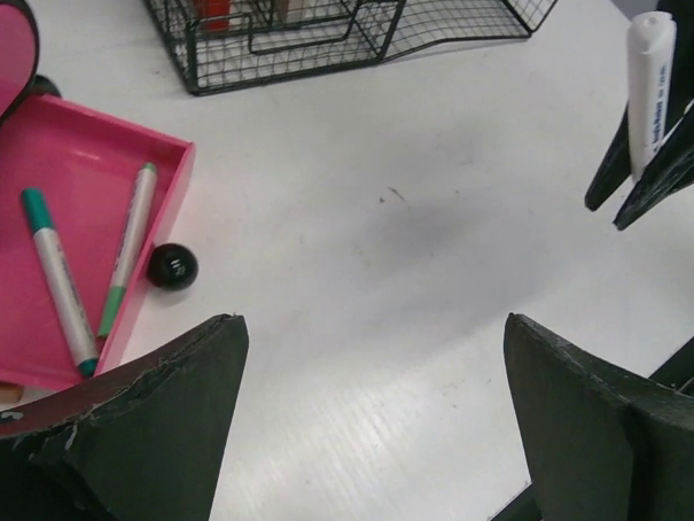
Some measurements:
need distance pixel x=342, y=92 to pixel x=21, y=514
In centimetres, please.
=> ~43 centimetres
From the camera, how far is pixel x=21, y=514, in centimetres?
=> ~6 centimetres
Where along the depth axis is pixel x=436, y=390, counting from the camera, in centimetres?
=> ~34 centimetres
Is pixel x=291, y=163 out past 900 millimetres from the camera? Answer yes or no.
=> no
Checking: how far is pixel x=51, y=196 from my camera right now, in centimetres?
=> ~33 centimetres
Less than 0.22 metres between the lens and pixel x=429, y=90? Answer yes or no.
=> no
